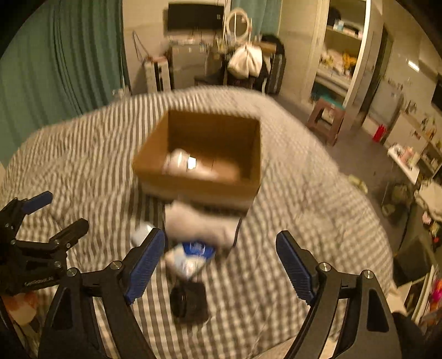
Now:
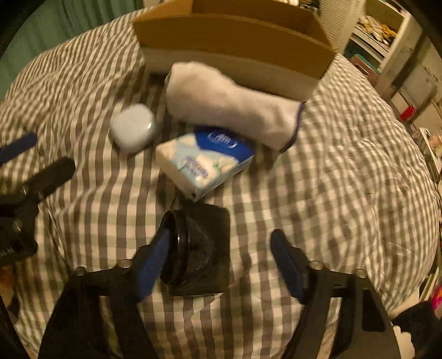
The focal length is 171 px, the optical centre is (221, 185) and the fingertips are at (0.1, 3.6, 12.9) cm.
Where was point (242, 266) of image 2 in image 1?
[215, 309]
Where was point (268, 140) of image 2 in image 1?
[221, 245]
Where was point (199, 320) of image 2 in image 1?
[196, 338]
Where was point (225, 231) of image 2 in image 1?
[203, 293]
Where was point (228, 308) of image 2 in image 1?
[211, 330]
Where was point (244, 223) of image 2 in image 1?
[214, 288]
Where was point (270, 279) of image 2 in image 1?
[232, 315]
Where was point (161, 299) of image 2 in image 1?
[174, 327]
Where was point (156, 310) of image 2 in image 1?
[172, 334]
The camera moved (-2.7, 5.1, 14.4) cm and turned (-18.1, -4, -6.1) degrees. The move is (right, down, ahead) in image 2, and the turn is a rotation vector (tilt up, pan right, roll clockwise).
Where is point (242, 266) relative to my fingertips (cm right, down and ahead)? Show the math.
Match in image 1: (215, 309)
Lens distortion: too large to triangulate
Depth by eye ~ 13.7 cm
Right of the camera ~ 1.9 cm
Down from the camera ~ 7.1 cm
Offset = (right, down, depth) - fingertips = (1.9, 7.1, 13.7) - (0.1, 3.6, 12.9) = (1.8, 3.5, 0.8) cm
Between the fingers? no
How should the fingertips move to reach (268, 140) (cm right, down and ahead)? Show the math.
Match in image 1: (221, 245)
Lens distortion: too large to triangulate
Depth by eye ~ 14.5 cm
Right of the camera ~ 4.2 cm
Down from the camera ~ -4.0 cm
Offset = (right, down, depth) - fingertips = (4.2, -4.0, 14.5) - (0.1, 3.6, 12.9) = (4.1, -7.6, 1.6) cm
Between the fingers? no
